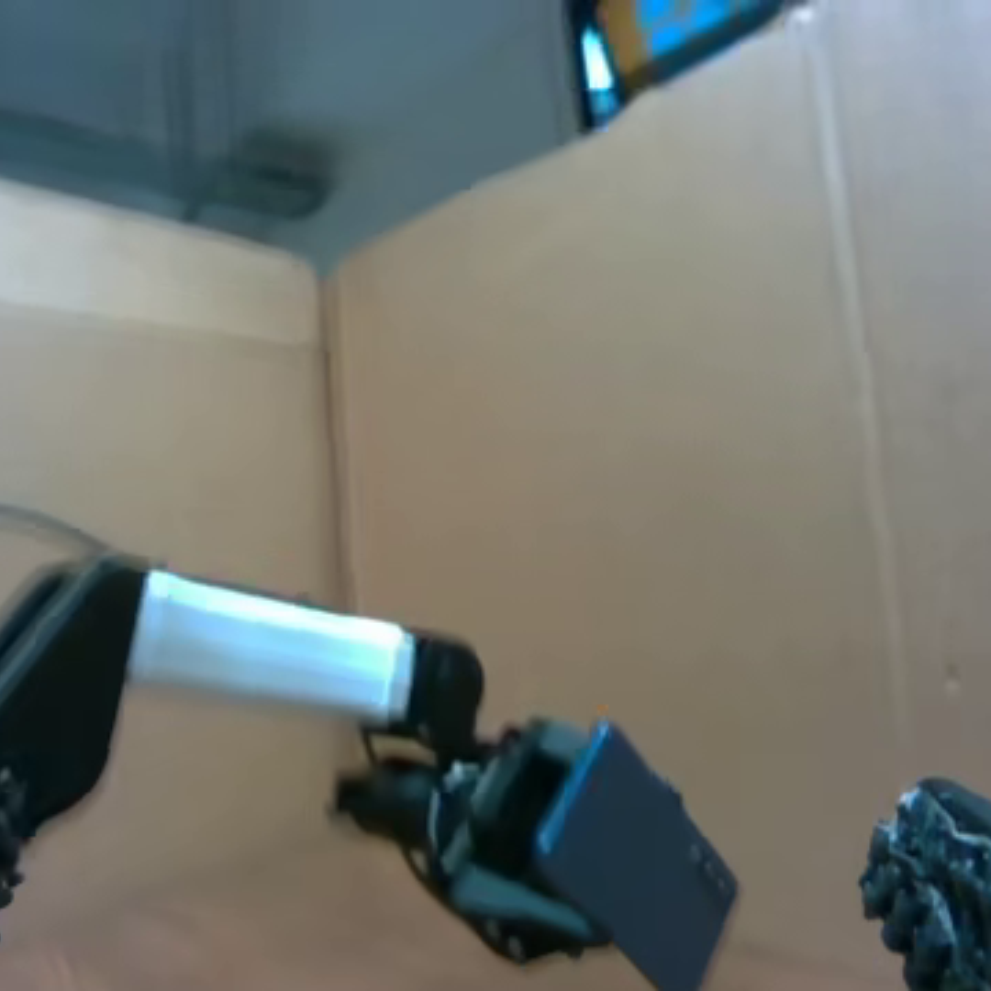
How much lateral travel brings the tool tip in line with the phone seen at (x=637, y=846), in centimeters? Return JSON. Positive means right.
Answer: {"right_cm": 8.1}
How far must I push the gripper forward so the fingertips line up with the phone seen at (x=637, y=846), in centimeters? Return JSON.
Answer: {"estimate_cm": 25.2}
